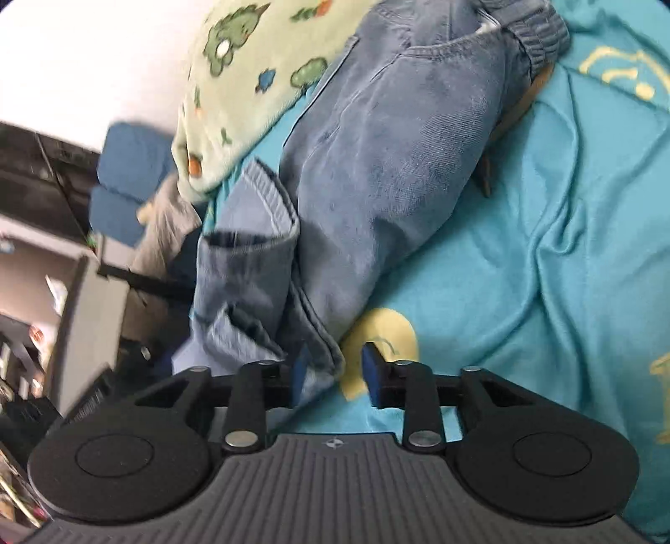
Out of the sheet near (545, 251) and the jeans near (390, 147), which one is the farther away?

The jeans.

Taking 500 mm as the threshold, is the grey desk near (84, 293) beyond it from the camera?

Yes.

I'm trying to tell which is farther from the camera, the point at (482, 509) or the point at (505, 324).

The point at (505, 324).

